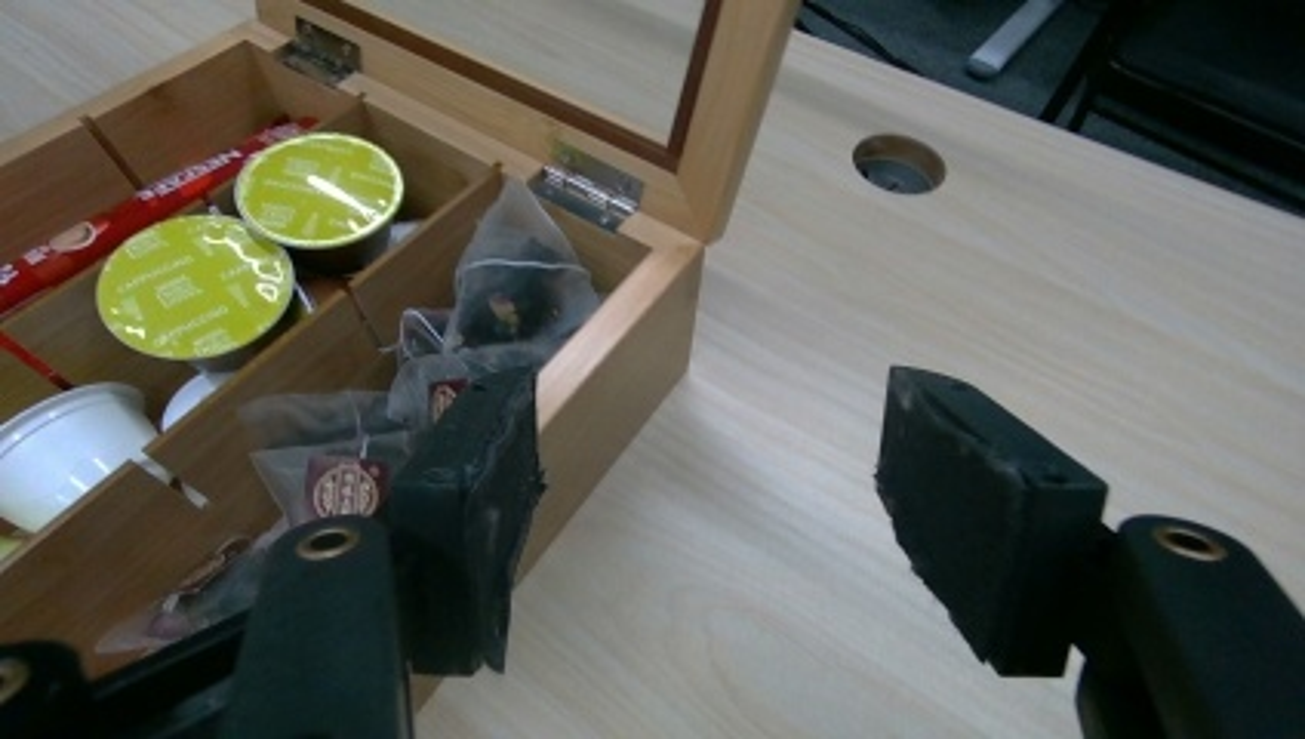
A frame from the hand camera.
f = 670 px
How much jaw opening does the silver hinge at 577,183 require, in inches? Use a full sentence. The span of the silver hinge at 577,183 from edge to edge is 0.8 inches.
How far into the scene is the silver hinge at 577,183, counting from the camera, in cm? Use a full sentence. The z-distance from the camera to the silver hinge at 577,183 is 23.3 centimeters.
